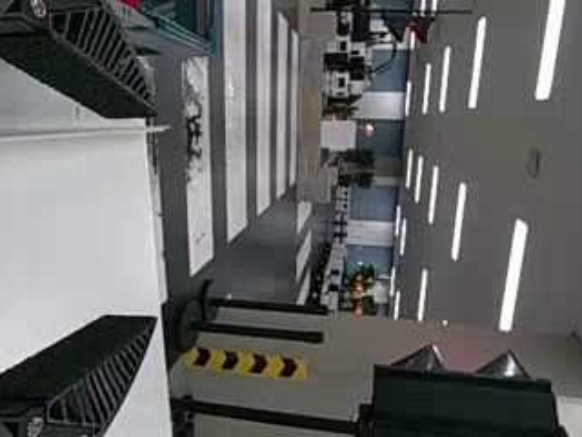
Q1. Which is nearest the camera out of the spot at <437, 175> and the spot at <264, 288>?
A1. spot at <264, 288>

Q2. Which is nearest the camera out of the spot at <362, 30> and the spot at <526, 39>?
A2. spot at <526, 39>

Q3. Which is nearest the camera out of the spot at <259, 46> and the spot at <77, 128>?
A3. spot at <77, 128>

Q4. If you stretched a string from the spot at <77, 128> straight to the spot at <362, 30>, how long would it be? I need it in meters. Just the number.
A4. 9.66

Q5. What distance separates the spot at <264, 288> from the spot at <301, 357>? I need it in meters. Just the number.
A5. 2.18

Q6. Is the spot at <301, 357> out past 1.4 m from the camera? Reply YES or NO.
A6. YES

